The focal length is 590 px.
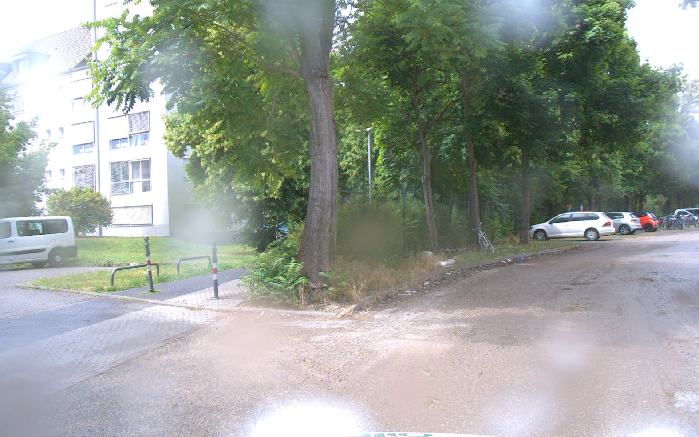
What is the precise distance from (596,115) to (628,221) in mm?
20043

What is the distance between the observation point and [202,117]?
9.90 metres

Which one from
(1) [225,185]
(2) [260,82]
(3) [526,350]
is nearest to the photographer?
(3) [526,350]

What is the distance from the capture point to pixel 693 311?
8.49 m

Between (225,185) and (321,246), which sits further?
(225,185)

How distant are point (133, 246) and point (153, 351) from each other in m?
27.0

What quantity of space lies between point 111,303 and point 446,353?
23.0 ft

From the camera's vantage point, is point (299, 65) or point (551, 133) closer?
point (299, 65)

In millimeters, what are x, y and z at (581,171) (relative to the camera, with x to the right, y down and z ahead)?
(15000, -2757, 38964)

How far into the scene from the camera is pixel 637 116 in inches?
869

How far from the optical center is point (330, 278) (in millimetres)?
9498

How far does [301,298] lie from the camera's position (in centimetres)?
935

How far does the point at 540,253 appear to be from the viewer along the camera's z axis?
19940 mm

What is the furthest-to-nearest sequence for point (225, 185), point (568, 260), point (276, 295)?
point (225, 185) → point (568, 260) → point (276, 295)

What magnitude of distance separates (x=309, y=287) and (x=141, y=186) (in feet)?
114

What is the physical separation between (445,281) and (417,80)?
4974mm

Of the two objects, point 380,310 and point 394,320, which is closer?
point 394,320

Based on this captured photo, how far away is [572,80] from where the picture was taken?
776 inches

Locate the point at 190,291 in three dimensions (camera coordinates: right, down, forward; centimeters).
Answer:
(-337, 149, 1203)

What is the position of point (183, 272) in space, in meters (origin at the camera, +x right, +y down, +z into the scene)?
(-4.52, 1.45, 15.49)

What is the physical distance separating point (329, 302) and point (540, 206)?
101 ft

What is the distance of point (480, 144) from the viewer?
722 inches

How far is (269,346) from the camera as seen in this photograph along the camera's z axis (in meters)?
7.18
